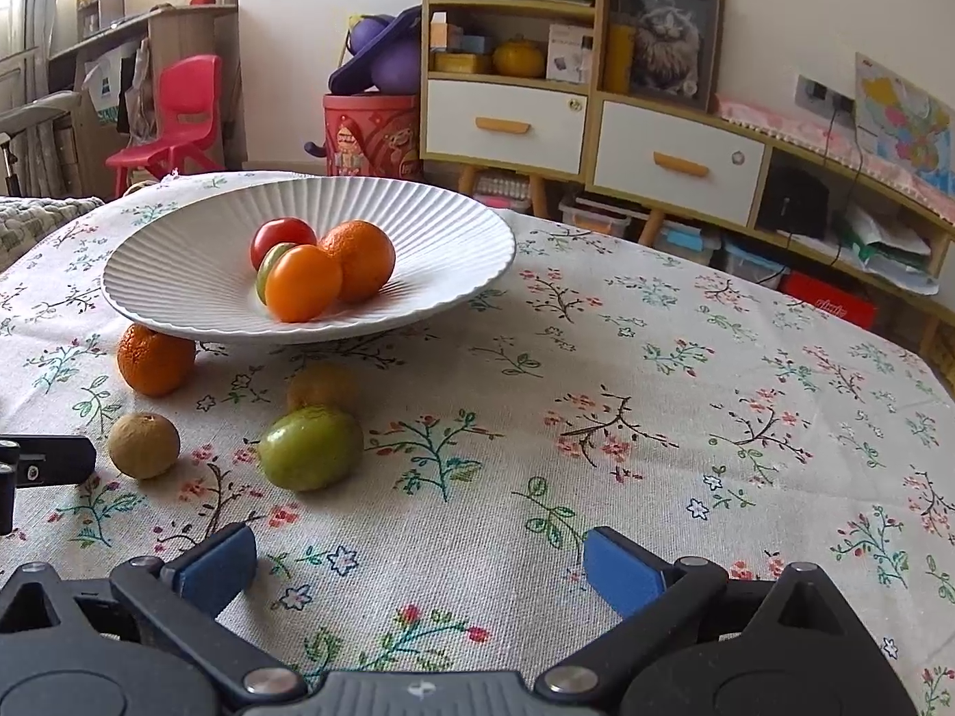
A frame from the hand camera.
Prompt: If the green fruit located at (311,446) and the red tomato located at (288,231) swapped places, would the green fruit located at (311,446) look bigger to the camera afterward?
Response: no

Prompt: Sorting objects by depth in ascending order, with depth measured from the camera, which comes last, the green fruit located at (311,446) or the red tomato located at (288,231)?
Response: the red tomato

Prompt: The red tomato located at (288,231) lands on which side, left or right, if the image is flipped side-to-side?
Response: right

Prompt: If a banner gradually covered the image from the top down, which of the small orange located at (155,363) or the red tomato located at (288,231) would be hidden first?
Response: the red tomato

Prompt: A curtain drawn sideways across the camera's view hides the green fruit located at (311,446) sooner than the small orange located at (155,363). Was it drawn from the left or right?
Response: right

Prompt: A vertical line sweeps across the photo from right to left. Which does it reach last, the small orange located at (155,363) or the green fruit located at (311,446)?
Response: the small orange

